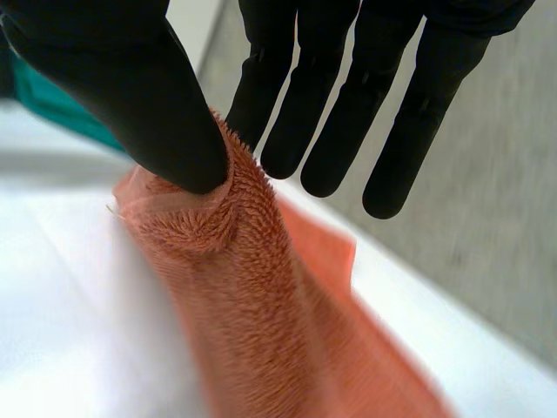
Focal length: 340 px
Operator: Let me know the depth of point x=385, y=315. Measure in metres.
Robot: 0.486 metres from the camera.
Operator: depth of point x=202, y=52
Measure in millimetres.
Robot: Depth: 921 millimetres.
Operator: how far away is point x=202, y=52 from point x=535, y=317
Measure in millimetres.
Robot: Roughly 940 millimetres.
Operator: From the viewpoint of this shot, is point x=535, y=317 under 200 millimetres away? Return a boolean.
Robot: False
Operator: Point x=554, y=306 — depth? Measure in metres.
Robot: It's about 0.550 metres away.
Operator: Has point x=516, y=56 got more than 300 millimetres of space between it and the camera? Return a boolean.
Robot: True
